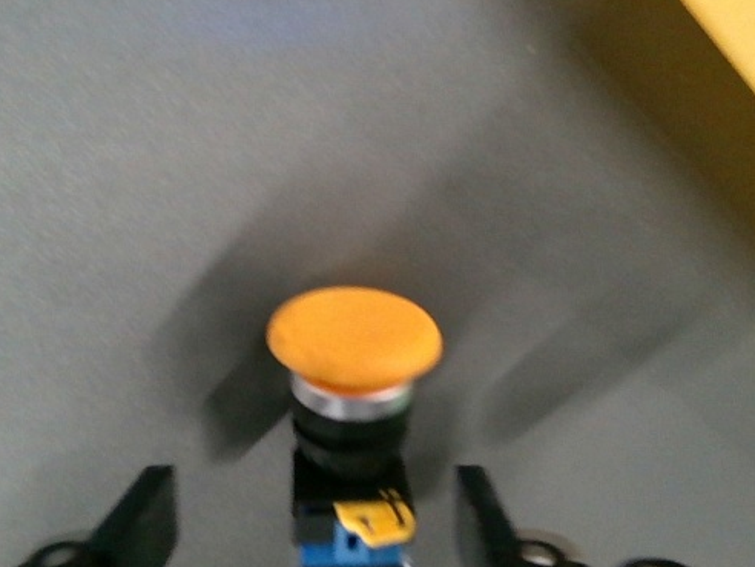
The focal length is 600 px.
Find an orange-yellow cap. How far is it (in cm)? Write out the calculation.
Pixel: (349, 338)
Endpoints: (267, 340), (441, 340)
Apparent size = 441 − 267 = 174 px
True size ≈ 4.0 cm
Depth = focal length × true size / apparent size = 600 × 4.0 / 174 = 13.8 cm
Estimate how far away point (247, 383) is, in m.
0.160
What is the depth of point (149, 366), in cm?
15.5
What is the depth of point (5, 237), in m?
0.139
